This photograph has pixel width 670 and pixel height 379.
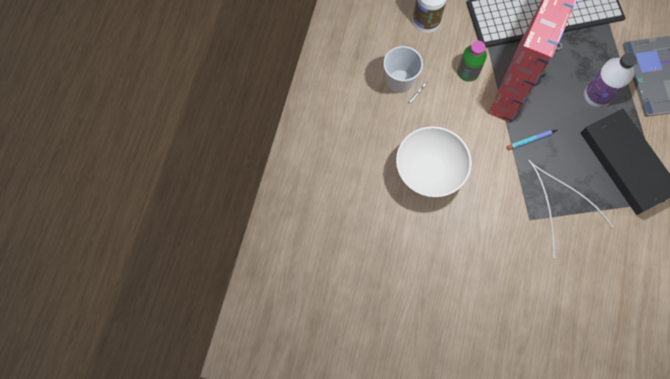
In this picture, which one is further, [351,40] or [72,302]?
[72,302]

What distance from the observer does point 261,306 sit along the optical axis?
4.234 ft

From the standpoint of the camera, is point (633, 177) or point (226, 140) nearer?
point (633, 177)

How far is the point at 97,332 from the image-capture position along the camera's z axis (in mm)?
1899

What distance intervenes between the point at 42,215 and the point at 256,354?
112.9 centimetres

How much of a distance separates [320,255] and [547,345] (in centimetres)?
50.5

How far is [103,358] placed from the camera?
1.874m

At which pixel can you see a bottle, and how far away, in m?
[610,80], 1.309 m

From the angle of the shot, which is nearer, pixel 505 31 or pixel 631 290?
pixel 631 290

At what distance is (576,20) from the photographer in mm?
1466

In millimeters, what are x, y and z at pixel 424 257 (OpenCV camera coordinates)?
(192, 147, 1316)

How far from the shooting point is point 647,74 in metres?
1.422

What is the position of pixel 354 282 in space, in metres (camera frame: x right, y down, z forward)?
(0.041, 0.197, 1.303)

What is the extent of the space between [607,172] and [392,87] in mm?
517

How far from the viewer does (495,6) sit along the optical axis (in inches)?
58.33

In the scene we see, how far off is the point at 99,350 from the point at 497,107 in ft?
4.514

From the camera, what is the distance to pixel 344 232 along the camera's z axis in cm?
133.6

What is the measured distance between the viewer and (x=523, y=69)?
3.923 feet
